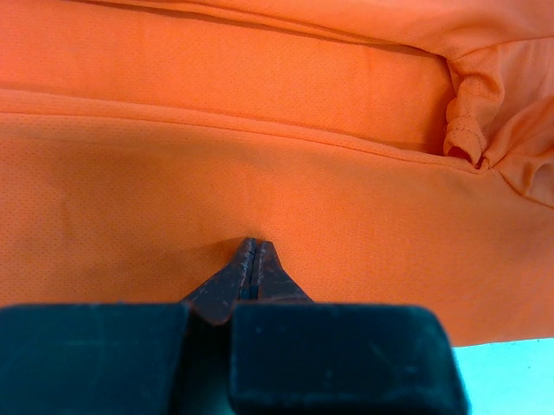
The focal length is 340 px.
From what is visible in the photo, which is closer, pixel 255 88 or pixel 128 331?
pixel 128 331

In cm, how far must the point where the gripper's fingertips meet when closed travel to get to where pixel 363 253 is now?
5.2

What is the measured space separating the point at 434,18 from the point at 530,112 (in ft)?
0.244

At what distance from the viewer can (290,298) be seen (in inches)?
3.29

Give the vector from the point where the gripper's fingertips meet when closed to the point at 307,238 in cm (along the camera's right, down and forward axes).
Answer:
(2.2, -0.4, 0.6)

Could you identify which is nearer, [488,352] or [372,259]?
[372,259]

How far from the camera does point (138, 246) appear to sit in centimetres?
13.9

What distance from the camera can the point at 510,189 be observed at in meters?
0.180

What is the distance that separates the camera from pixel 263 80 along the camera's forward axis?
0.148 metres

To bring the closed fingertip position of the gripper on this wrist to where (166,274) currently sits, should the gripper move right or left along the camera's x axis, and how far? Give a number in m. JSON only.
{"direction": "left", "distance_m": 0.039}

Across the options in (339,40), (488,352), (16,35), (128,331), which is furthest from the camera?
(488,352)

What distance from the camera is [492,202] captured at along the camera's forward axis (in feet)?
0.586

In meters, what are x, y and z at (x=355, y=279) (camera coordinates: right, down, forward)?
(0.041, 0.033, 0.164)

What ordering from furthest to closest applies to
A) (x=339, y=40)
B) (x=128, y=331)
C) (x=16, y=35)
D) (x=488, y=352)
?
(x=488, y=352), (x=339, y=40), (x=16, y=35), (x=128, y=331)

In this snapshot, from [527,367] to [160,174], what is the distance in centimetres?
23.6

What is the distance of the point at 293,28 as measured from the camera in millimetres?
148

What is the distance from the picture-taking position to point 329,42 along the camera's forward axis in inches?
6.13

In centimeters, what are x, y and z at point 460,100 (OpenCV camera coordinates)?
(9.4, -5.4, 16.6)

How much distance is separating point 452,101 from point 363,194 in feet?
0.228

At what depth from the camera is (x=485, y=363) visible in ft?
0.629

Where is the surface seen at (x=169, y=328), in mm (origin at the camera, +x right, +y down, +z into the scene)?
(-11, 13, 36)

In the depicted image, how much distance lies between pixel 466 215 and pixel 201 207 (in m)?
0.136

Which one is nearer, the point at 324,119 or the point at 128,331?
the point at 128,331

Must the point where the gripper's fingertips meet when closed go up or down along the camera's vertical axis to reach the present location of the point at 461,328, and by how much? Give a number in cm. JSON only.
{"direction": "down", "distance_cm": 4.8}

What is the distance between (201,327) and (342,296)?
0.131 m

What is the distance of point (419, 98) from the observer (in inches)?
6.77

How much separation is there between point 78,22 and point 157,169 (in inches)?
2.44
